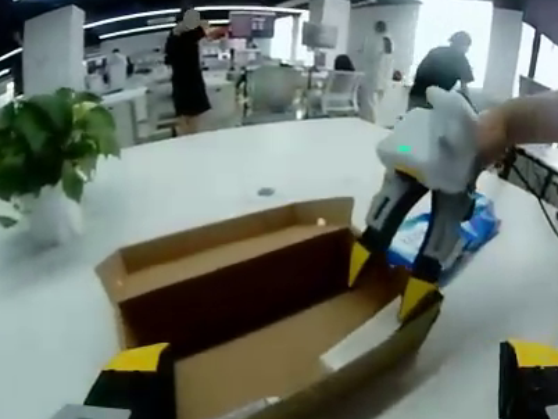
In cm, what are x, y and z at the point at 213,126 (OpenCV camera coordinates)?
(-73.8, -88.4, 305.6)

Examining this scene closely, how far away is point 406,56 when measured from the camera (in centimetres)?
465.7

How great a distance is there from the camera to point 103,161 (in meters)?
0.878

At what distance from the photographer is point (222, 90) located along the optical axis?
2.948 metres

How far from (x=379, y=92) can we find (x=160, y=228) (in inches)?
143.81

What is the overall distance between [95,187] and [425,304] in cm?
80.8

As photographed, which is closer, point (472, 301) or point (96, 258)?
point (472, 301)

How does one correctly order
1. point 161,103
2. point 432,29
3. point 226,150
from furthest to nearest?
point 432,29, point 161,103, point 226,150

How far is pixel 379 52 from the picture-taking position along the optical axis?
3250mm

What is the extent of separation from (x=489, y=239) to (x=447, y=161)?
40.4cm

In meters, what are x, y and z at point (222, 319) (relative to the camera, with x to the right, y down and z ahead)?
(-0.068, 0.123, 0.314)

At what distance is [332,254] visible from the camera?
36.0 cm

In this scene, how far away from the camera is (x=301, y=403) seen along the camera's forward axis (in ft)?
0.629

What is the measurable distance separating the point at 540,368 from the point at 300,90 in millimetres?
3643

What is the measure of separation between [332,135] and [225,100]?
7.528 ft

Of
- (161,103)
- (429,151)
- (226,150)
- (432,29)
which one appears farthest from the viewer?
(432,29)

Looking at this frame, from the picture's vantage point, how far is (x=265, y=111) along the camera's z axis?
3365 millimetres

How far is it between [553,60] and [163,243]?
4.957 m

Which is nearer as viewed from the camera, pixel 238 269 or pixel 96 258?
pixel 238 269

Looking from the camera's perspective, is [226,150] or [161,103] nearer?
[226,150]

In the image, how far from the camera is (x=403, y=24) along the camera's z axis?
14.901ft

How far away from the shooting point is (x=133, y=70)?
530.7 centimetres

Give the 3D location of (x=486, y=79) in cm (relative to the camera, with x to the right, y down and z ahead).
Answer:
(325.6, -220.9, 356.2)
